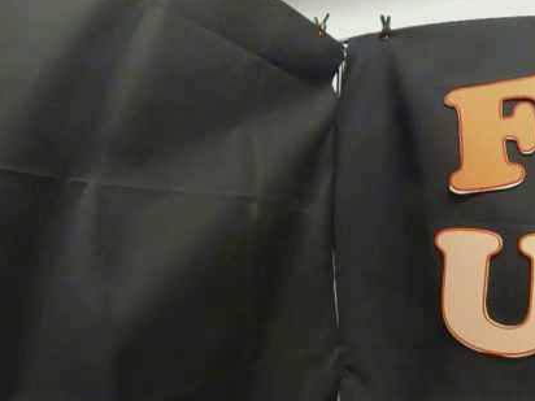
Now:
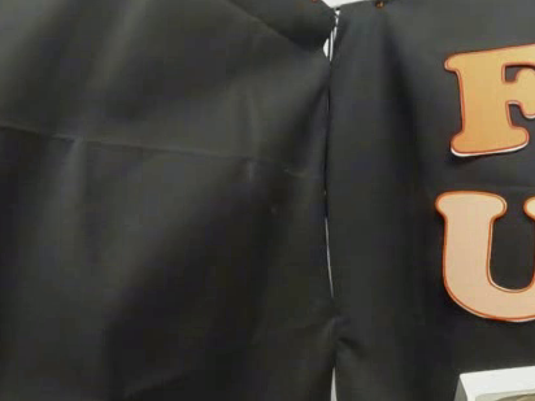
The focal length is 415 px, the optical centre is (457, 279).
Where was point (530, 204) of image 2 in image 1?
[525, 241]
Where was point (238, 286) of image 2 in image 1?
[242, 315]
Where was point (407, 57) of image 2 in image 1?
[410, 92]
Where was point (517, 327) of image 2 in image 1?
[513, 362]
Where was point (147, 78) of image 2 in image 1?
[152, 124]
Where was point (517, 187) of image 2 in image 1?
[513, 224]
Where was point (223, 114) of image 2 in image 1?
[229, 155]
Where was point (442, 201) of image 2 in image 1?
[441, 238]
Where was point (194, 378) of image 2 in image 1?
[197, 398]
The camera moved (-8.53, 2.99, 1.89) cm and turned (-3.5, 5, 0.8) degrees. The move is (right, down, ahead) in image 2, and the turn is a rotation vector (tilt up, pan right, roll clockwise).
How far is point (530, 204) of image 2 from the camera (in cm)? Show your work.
In image 1: (525, 241)
Lens distortion: too large to triangulate
Estimated depth ≈ 83.1 cm
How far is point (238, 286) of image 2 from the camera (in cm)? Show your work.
In image 1: (242, 315)
Lens distortion: too large to triangulate
Estimated depth ≈ 68.5 cm
